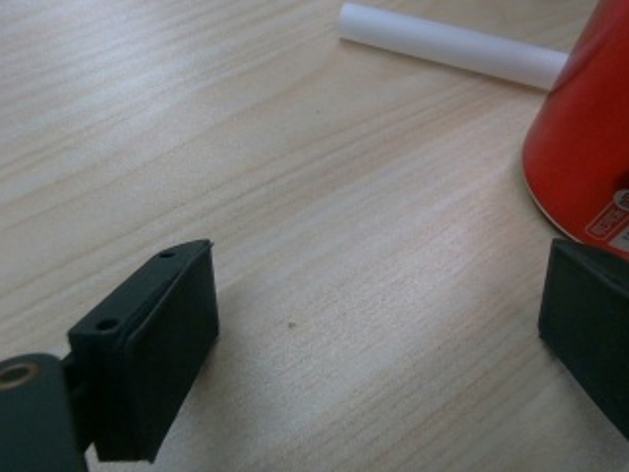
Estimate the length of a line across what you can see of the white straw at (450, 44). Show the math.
Physical size ≈ 1.1 cm
Edge pixels: (446, 63), (455, 29)
Size in the image = √((455 − 446)² + (63 − 29)²) = 35 px
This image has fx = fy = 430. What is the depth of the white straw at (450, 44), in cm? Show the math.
Depth = focal length × physical size / size in the image = 430 × 1.1 / 35 = 13.5 cm
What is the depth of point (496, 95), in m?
0.142
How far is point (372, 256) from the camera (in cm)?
11.2
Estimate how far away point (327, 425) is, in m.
0.092
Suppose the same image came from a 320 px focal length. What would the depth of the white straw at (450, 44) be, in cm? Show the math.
Depth = focal length × physical size / size in the image = 320 × 1.1 / 35 = 10.1 cm
